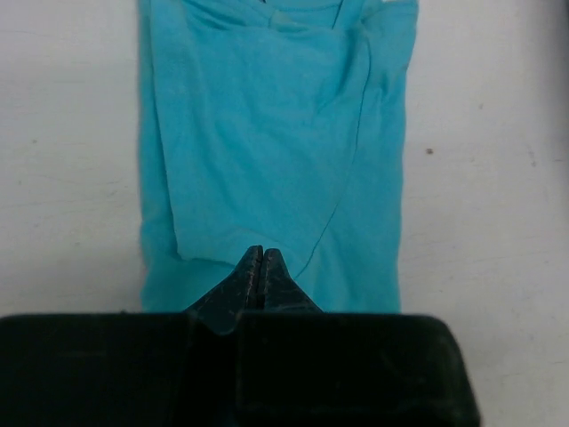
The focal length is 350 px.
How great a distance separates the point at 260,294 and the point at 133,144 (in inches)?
6.86

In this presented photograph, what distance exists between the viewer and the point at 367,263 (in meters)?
0.258

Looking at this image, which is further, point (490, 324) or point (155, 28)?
point (490, 324)

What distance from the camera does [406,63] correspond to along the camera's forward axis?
0.284 metres

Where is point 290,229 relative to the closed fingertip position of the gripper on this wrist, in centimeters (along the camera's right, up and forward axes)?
(1.4, 0.8, 9.7)

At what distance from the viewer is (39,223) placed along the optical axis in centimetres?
20.8

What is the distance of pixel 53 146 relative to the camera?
0.705 ft

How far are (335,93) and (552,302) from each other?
0.867 feet

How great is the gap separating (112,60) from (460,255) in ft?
0.981

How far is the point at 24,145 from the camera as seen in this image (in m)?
0.211

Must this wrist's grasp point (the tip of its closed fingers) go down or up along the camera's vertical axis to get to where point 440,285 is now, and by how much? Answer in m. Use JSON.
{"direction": "down", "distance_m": 0.038}

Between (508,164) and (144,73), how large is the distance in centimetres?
31.2

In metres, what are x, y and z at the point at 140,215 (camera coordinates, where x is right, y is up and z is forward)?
(-0.088, 0.001, 0.224)

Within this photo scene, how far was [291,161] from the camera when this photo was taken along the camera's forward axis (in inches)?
9.97

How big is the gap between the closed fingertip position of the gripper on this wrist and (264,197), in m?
0.101

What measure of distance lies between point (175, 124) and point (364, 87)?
0.483 feet

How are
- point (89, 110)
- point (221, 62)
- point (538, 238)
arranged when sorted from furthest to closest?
point (538, 238) > point (221, 62) > point (89, 110)

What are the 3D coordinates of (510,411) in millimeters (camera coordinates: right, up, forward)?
(189, -158, 280)

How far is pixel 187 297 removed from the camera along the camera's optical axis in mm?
221

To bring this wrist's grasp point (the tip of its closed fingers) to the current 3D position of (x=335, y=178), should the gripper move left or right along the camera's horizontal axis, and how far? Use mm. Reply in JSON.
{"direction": "right", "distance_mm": 48}

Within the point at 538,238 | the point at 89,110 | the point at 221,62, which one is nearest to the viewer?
the point at 89,110

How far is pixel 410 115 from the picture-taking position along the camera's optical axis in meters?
0.289

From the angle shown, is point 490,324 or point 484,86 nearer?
point 490,324

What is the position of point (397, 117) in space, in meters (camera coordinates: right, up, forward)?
(0.096, 0.080, 0.279)

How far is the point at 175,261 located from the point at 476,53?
0.318 m

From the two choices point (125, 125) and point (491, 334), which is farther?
point (491, 334)

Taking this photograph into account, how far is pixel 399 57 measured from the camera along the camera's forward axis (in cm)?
27.9
